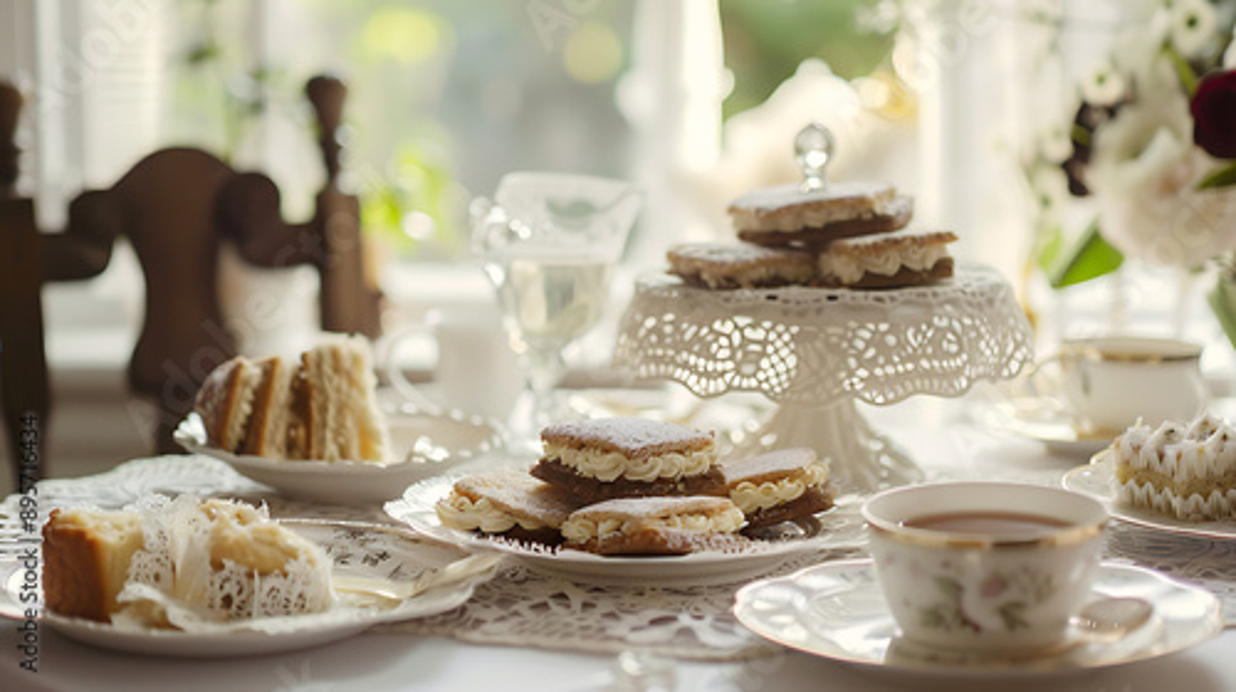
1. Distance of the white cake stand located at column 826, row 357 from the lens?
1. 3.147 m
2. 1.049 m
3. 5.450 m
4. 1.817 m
2. 1.049 m
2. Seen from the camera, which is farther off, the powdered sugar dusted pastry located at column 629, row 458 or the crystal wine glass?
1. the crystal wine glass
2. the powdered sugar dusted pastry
1. the crystal wine glass
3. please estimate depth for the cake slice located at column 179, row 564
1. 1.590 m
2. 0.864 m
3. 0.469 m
2. 0.864 m
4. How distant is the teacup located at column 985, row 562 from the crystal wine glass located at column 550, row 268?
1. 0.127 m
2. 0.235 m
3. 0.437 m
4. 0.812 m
3. 0.437 m
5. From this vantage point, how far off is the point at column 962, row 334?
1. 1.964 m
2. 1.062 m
2. 1.062 m
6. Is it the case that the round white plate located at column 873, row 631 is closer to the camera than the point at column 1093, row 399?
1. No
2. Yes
2. Yes
